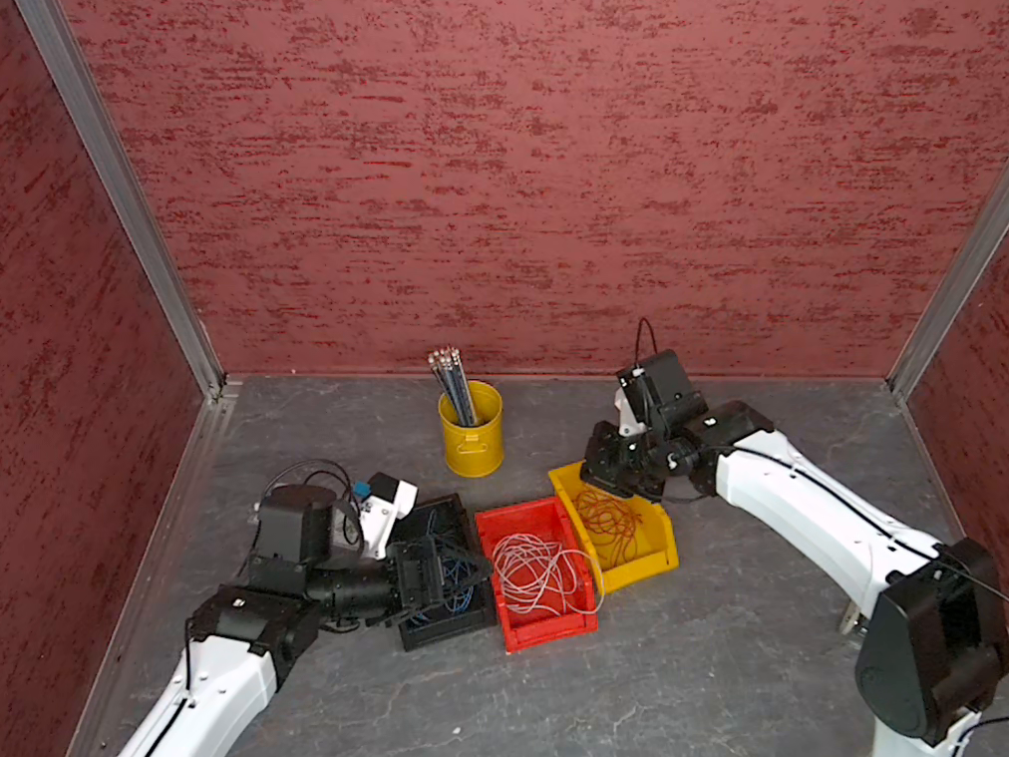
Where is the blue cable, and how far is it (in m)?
(454, 572), 0.949 m
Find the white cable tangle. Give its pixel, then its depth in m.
(568, 691), 0.898 m
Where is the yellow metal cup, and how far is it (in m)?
(479, 450), 1.044 m
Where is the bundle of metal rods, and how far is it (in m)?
(448, 362), 1.007 m
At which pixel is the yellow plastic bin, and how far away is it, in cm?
(630, 539), 103.7 cm
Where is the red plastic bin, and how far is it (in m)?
(545, 587), 0.972 m
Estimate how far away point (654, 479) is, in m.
0.769
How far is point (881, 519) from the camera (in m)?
0.545
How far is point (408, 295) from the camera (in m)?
1.133
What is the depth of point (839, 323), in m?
1.192
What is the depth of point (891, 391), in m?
1.259
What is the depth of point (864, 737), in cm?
86.5
